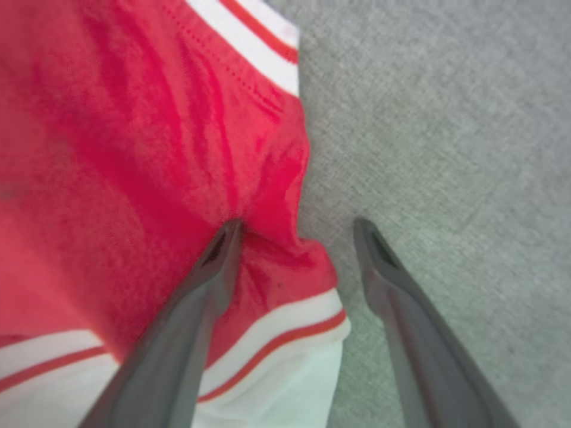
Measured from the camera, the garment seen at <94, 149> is 90mm away.
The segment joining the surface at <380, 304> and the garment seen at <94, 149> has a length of 97mm.
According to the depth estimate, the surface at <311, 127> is 89mm from the camera.
